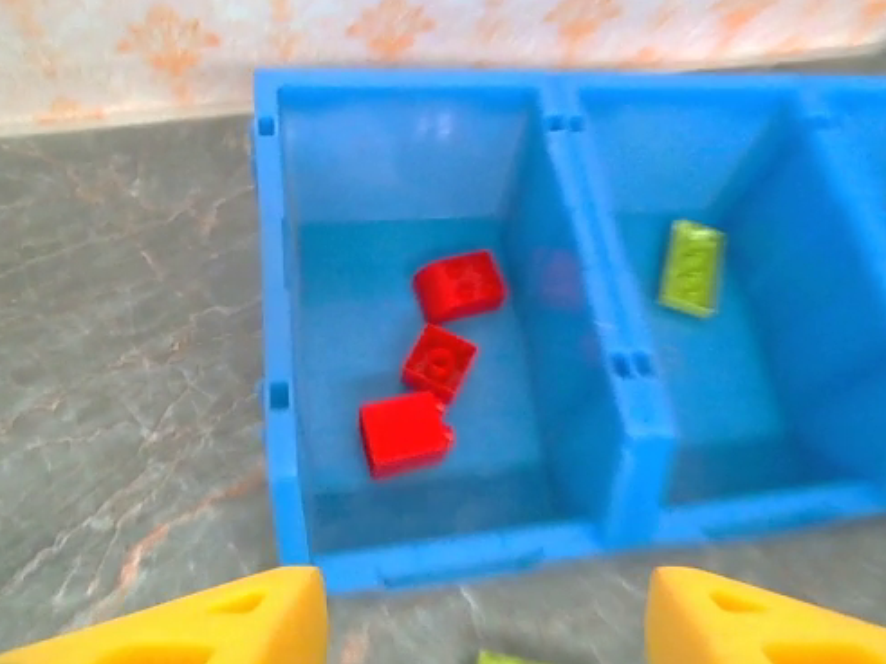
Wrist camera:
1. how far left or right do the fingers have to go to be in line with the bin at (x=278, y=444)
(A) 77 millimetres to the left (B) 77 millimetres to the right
A
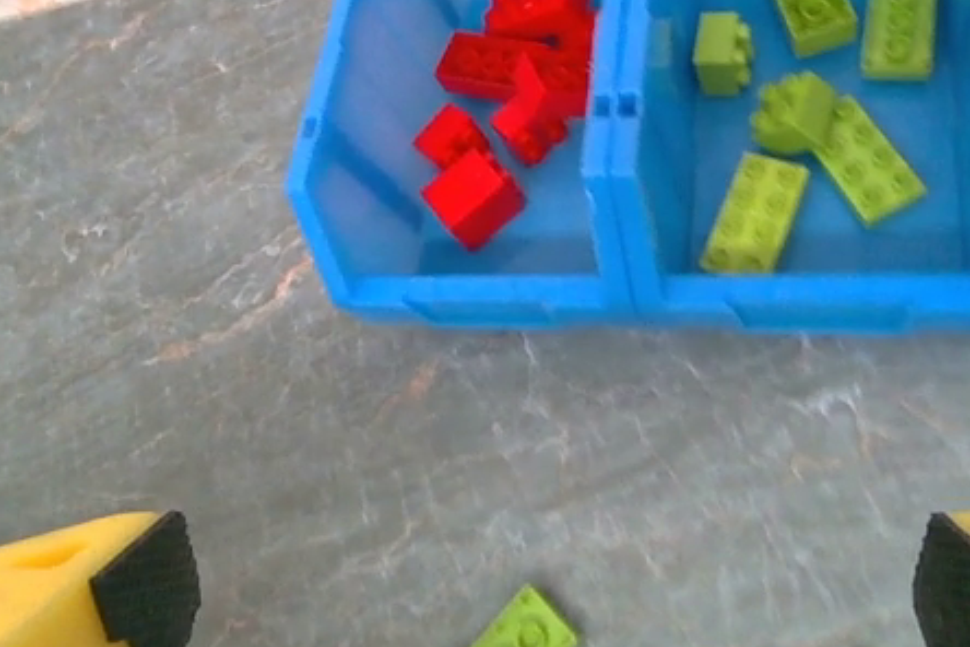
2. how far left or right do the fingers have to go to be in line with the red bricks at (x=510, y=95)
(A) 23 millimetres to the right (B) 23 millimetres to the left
B
